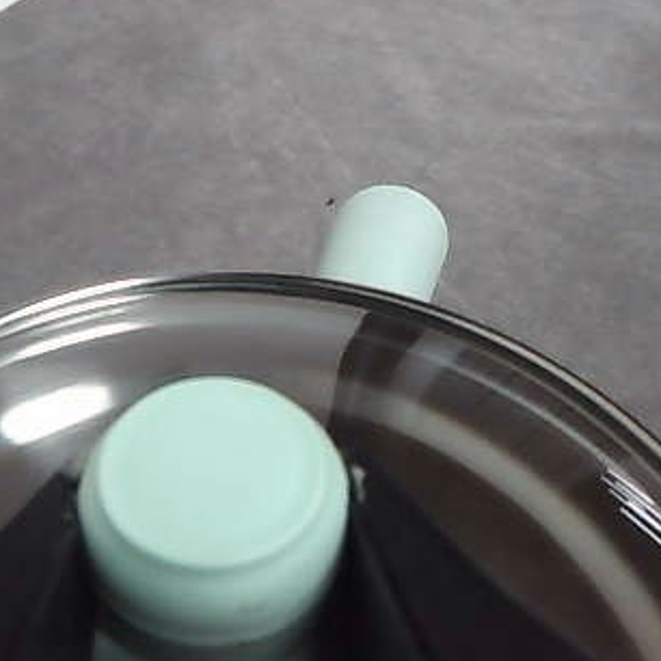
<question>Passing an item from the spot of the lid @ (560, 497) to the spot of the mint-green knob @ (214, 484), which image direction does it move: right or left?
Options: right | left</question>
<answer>left</answer>
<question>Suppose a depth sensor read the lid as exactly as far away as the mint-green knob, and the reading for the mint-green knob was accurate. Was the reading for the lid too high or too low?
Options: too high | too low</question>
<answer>too low</answer>
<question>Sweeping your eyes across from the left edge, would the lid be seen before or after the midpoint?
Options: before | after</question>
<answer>after</answer>
